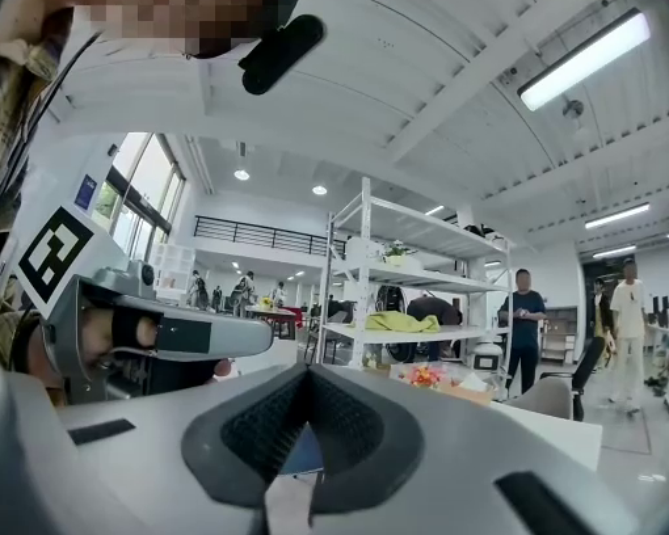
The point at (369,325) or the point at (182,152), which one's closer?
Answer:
For the point at (182,152) versus the point at (369,325), closer to the camera is the point at (369,325).
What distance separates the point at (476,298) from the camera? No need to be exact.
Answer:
The picture puts the point at (476,298) at a depth of 2.3 m.
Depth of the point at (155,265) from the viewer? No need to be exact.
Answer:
The distance between the camera and the point at (155,265) comes out to 3.9 m.
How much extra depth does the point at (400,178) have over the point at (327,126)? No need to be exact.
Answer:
Depth-wise, the point at (400,178) exceeds the point at (327,126) by 0.4 m.
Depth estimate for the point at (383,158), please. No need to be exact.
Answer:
The z-distance from the camera to the point at (383,158) is 2.1 m.
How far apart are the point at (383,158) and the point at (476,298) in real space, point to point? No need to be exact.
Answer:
The distance from the point at (383,158) to the point at (476,298) is 2.0 m.
